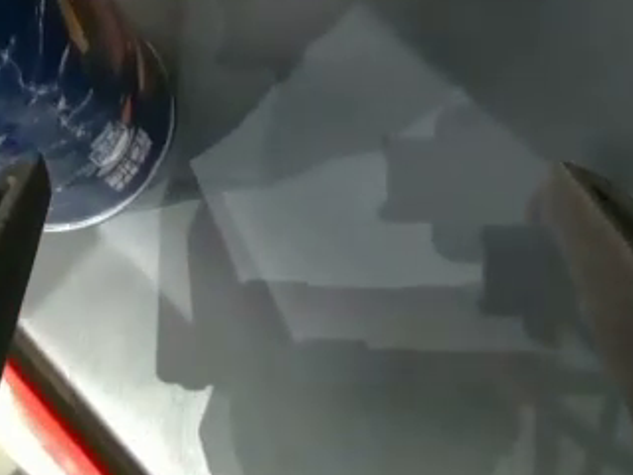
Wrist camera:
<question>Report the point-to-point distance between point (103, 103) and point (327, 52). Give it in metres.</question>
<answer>About 0.090 meters.</answer>
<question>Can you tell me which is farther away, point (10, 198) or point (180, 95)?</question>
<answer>Farther: point (180, 95)</answer>
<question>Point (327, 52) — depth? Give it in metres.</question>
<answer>Approximately 0.210 meters.</answer>
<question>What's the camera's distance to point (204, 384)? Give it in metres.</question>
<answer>Approximately 0.188 meters.</answer>
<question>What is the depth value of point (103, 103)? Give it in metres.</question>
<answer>Maybe 0.143 meters.</answer>
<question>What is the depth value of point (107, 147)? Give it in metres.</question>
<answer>Roughly 0.156 meters from the viewpoint.</answer>
